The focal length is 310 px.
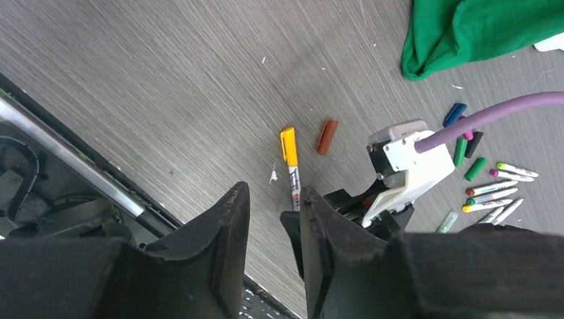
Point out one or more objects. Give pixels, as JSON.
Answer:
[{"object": "purple cable", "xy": [506, 109]}]

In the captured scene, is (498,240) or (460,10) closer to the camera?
(498,240)

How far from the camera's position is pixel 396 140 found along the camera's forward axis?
0.626ft

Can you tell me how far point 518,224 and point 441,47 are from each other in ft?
1.396

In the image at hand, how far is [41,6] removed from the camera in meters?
0.223

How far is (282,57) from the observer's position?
1.025 ft

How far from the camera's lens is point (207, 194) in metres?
0.314

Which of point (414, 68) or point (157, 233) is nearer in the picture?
point (157, 233)

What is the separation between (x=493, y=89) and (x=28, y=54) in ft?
1.837

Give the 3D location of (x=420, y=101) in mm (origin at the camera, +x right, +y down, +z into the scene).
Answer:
(181, -76, 407)

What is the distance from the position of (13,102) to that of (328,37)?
28.5 cm

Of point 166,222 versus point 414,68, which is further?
point 414,68

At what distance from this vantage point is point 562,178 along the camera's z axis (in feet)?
2.041

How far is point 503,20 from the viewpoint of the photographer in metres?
0.353

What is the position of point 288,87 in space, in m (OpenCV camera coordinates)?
(0.007, -0.075, 0.323)

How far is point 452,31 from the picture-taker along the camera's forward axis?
0.359 metres

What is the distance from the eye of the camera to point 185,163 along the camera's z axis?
29.7 cm

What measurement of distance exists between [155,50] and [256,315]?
1.033ft
